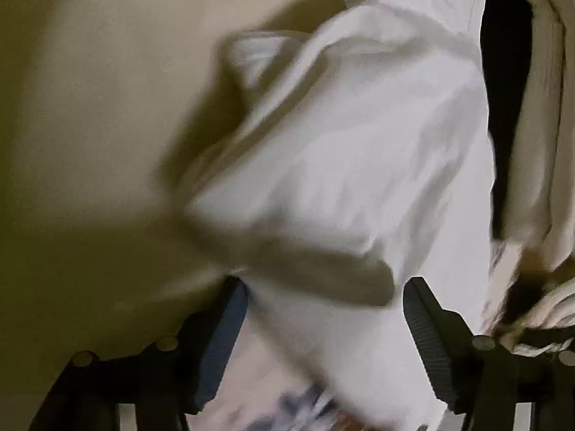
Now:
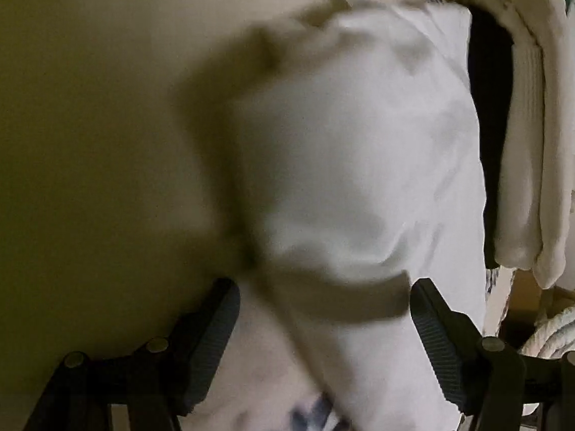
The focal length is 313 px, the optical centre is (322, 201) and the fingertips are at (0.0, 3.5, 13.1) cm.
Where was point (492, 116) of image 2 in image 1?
[506, 88]
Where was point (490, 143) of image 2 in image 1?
[505, 110]
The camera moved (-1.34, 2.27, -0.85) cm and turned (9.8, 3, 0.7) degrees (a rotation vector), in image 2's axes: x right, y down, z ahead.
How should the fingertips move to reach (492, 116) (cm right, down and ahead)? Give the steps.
Match in image 1: (506, 88)
Lens distortion: too large to triangulate
Depth by eye ≈ 28.5 cm
Right of the camera ≈ 18.0 cm
Down from the camera ≈ -9.0 cm
Offset = (right, down, depth) − fingertips = (18.0, -9.0, 28.5) − (0.0, 3.5, 13.1) = (18.0, -12.5, 15.4) cm
Between the fingers? no
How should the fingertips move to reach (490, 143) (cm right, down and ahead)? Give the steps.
Match in image 1: (505, 110)
Lens distortion: too large to triangulate
Depth by eye ≈ 29.7 cm
Right of the camera ≈ 18.1 cm
Down from the camera ≈ -6.3 cm
Offset = (right, down, depth) − fingertips = (18.1, -6.3, 29.7) − (0.0, 3.5, 13.1) = (18.1, -9.8, 16.6) cm
Between the fingers? no
